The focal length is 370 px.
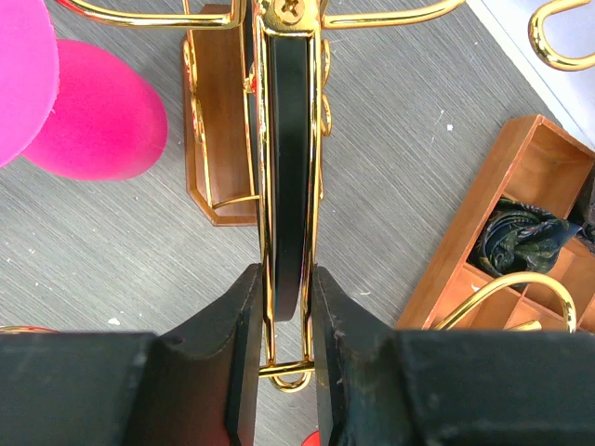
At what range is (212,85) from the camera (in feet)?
1.161

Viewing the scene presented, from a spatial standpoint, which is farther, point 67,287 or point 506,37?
point 506,37

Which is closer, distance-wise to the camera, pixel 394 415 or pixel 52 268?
pixel 394 415

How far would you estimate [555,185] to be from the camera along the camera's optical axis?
1.385 feet

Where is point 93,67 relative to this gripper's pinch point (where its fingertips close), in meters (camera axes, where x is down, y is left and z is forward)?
(-0.098, 0.097, 0.031)

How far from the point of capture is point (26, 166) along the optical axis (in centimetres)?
34.8

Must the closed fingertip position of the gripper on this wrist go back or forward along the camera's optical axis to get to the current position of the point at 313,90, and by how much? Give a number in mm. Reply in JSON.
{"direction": "back", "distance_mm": 49}

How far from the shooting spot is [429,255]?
0.425m

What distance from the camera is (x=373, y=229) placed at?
0.411 metres

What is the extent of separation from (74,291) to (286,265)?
0.331 metres

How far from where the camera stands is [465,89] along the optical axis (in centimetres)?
40.8

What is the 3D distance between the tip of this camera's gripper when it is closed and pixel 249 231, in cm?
24.4

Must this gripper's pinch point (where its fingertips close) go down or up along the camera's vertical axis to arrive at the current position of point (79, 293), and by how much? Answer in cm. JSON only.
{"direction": "down", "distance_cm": 4.9}

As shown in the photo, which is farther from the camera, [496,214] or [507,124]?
[507,124]

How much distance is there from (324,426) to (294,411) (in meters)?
0.392

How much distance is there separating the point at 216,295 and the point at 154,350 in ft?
1.214

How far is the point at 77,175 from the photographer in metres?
0.201

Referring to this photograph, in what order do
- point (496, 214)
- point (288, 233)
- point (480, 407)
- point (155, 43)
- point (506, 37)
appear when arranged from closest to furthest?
point (480, 407)
point (288, 233)
point (155, 43)
point (496, 214)
point (506, 37)

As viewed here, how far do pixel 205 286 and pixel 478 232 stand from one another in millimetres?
292

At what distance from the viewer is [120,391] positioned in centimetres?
3.1

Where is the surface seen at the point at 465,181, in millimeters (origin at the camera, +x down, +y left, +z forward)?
(-53, -200, 421)

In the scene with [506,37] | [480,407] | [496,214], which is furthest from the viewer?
[506,37]

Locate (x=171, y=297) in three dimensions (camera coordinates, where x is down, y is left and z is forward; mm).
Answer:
(75, 128, 385)

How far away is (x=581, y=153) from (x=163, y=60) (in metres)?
0.449

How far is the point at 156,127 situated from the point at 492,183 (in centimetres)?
33.9

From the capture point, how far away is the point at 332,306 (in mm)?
96

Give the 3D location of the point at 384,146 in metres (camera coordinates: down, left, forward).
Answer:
(-0.089, -0.101, 0.401)
